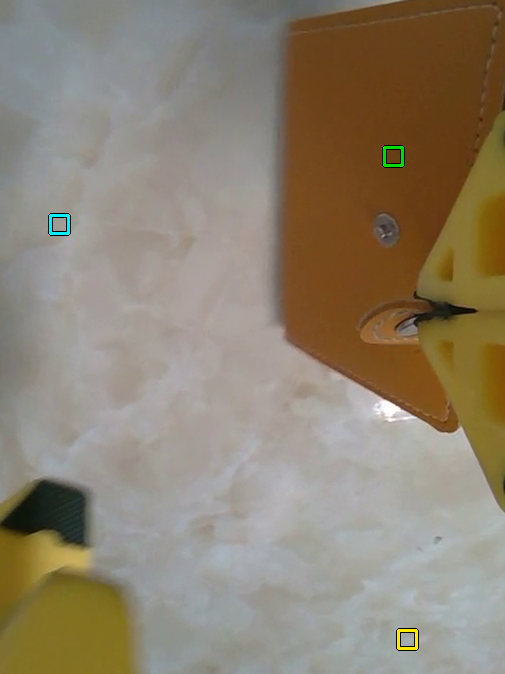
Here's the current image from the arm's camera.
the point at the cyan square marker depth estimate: 0.190 m
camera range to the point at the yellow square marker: 0.278 m
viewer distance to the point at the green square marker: 0.123 m
